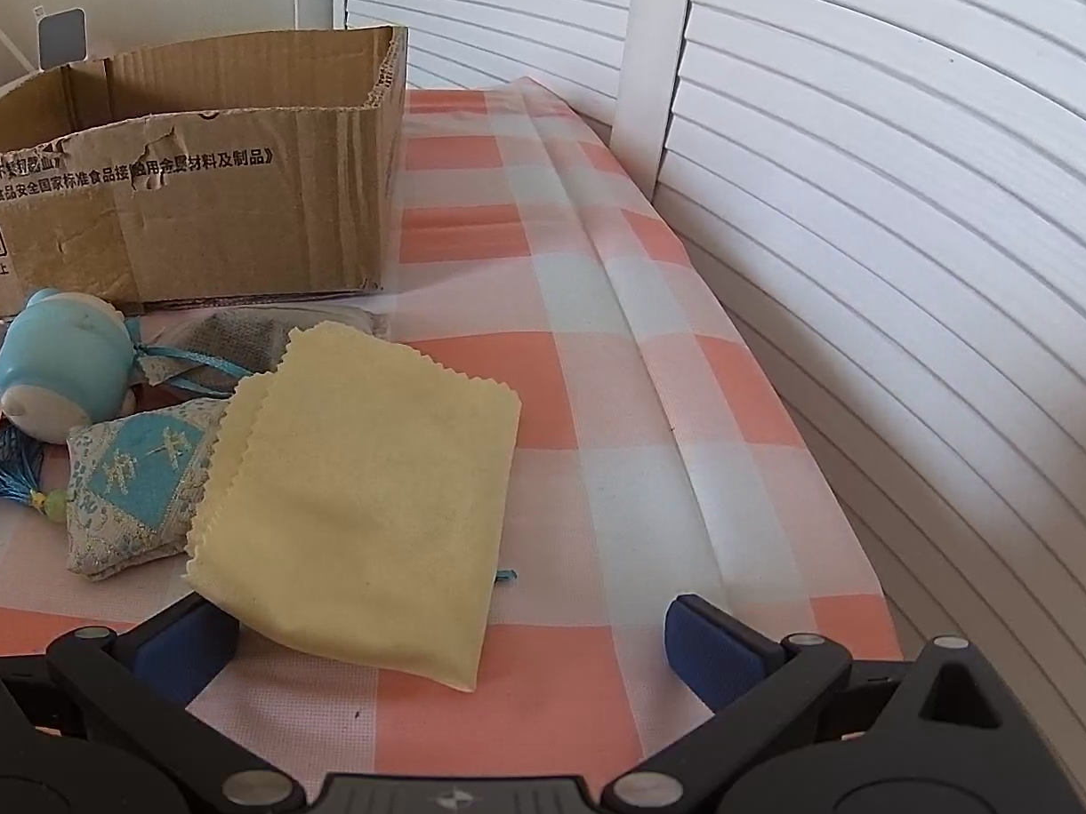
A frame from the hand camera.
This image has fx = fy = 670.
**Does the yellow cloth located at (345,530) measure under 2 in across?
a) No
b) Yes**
a) No

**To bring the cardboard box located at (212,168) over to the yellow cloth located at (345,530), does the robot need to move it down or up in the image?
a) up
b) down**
b) down

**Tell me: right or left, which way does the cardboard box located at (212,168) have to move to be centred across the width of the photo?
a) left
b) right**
b) right

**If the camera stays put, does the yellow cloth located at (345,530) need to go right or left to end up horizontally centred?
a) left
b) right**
b) right

